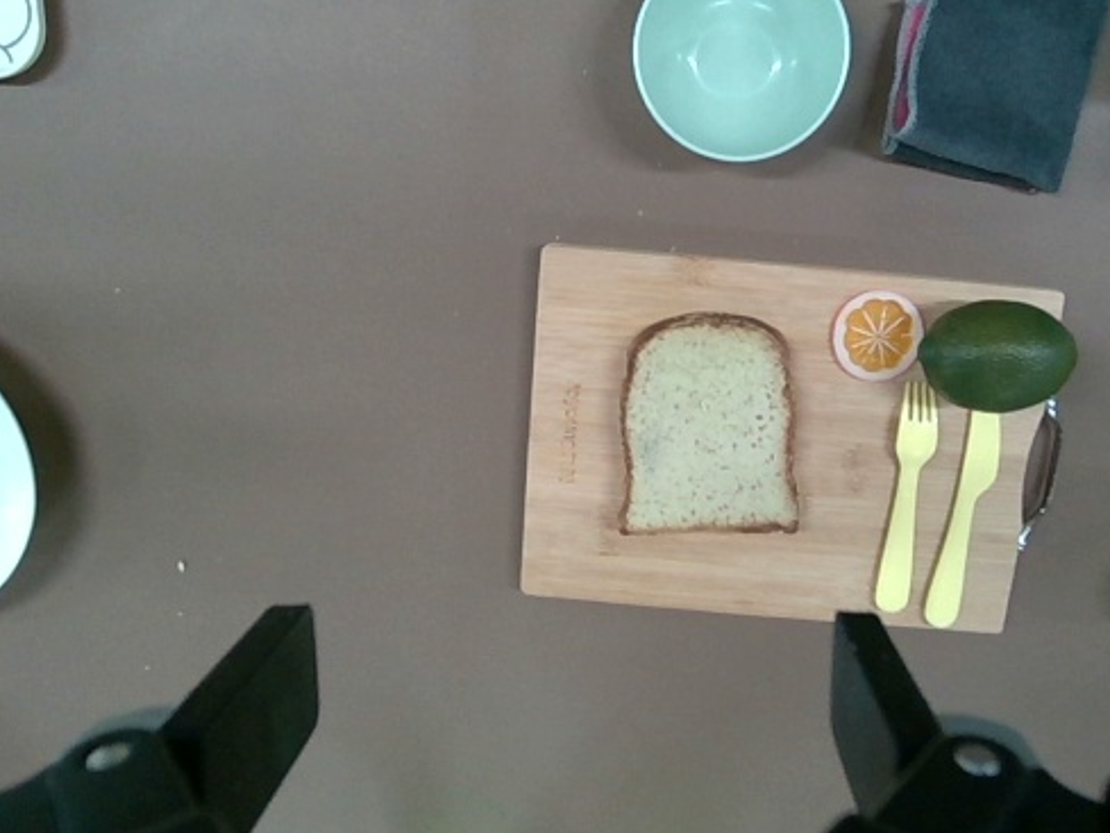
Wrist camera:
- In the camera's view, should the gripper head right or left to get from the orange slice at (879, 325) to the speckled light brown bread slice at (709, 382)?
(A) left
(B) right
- (A)
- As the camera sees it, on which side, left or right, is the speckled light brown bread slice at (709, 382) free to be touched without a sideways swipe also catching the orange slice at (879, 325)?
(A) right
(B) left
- (B)
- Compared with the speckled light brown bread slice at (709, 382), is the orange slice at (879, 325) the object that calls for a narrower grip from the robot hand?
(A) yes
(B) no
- (A)
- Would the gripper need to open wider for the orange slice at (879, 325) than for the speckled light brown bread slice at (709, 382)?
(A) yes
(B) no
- (B)
